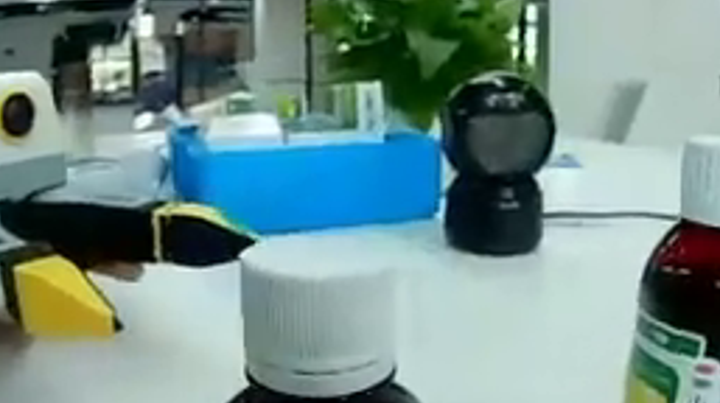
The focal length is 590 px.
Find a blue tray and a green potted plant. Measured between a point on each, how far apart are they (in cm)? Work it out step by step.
Blue tray: pixel (281, 188), depth ≈ 51.1 cm
Green potted plant: pixel (418, 40), depth ≈ 77.7 cm
Gap across the image ≈ 25.1 cm
Depth gap = 77.7 − 51.1 = 26.6 cm
Straight-line distance = √(gap across the image² + depth gap²) = √(25.1² + 26.6²) = 36.6 cm
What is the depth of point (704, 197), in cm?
13.4
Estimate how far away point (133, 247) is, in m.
0.284
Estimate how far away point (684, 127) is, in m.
2.723
